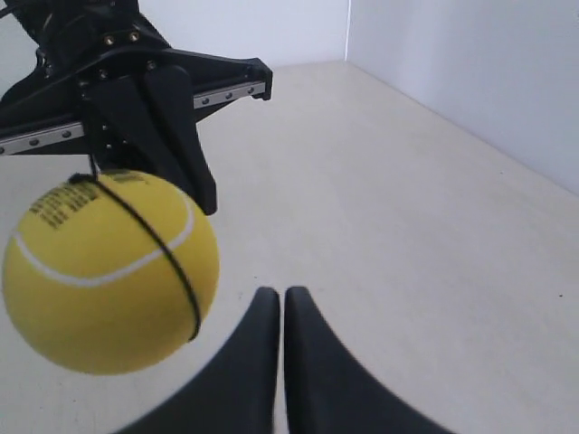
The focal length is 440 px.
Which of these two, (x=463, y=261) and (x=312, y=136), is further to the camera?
(x=312, y=136)

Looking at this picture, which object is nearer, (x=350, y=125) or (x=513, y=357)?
(x=513, y=357)

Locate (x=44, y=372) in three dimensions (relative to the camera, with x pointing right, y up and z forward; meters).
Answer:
(-0.156, -0.111, 0.290)

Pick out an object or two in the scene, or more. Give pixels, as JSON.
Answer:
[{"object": "black band", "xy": [167, 253]}]

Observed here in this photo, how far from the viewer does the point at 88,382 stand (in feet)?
0.929

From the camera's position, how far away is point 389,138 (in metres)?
0.615

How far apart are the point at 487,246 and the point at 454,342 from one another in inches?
5.06

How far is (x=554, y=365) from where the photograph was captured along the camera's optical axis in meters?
0.293

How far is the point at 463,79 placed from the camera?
0.612 m

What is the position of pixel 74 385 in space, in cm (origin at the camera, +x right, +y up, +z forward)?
(-13.3, -11.6, 28.1)

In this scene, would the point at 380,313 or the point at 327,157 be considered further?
the point at 327,157

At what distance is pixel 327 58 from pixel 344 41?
4.6 centimetres

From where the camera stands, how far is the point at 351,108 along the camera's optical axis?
0.714 m

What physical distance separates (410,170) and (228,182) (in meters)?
0.216

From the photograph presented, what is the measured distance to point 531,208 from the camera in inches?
18.23

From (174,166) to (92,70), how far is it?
0.169 feet

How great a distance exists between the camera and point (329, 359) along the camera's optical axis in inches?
3.18

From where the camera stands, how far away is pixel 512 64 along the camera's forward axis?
0.530 metres
